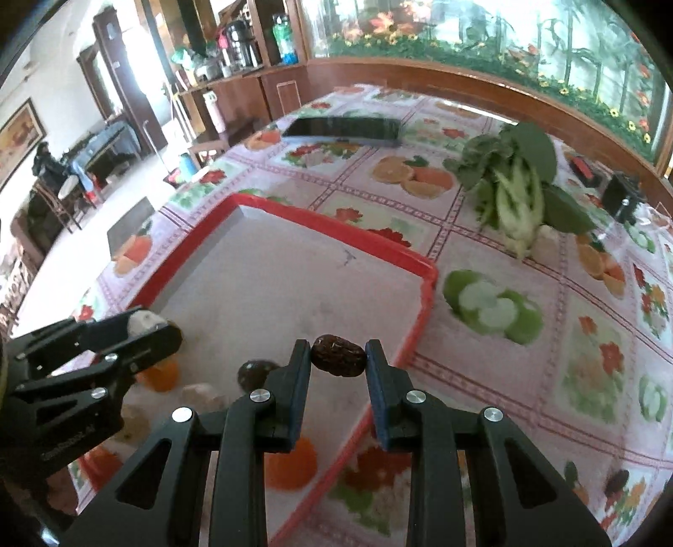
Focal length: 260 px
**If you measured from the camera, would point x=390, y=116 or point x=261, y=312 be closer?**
point x=261, y=312

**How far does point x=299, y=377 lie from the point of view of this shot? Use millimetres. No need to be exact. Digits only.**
90

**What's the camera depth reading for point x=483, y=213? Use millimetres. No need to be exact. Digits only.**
198

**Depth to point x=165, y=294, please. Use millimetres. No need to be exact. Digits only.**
199

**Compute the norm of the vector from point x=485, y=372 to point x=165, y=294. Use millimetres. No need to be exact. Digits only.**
261

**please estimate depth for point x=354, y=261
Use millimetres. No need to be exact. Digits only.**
195

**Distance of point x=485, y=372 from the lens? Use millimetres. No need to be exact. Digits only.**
139

